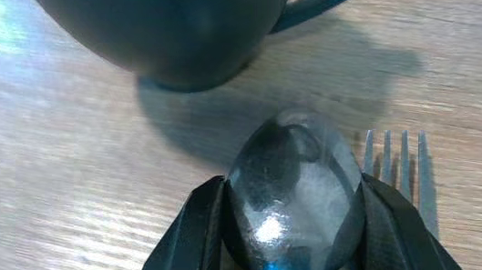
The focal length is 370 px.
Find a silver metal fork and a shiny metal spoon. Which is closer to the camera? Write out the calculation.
Silver metal fork: pixel (405, 170), depth ≈ 11.6 cm
Shiny metal spoon: pixel (293, 200), depth ≈ 9.0 cm
Compare the depths: 9.0 < 11.6
Closer: shiny metal spoon
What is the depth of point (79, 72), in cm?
15.0
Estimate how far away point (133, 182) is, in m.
0.12
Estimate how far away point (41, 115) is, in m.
0.14
